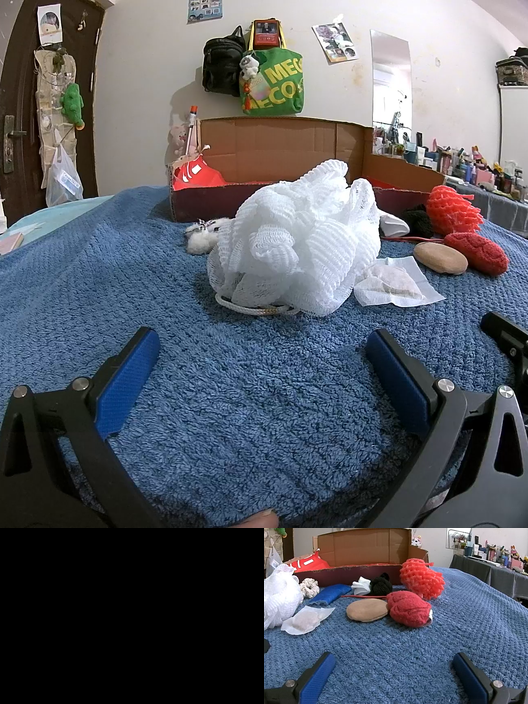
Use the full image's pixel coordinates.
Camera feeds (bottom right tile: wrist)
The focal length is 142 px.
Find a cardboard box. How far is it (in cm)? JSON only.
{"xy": [365, 550], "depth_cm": 47.3}
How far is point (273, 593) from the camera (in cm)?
11.9
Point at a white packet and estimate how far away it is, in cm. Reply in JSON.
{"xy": [306, 621], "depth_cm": 14.3}
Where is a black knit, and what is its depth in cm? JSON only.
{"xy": [380, 586], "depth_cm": 20.8}
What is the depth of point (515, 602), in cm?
21.4
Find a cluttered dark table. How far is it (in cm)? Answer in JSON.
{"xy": [508, 578], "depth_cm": 71.5}
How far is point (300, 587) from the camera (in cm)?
21.2
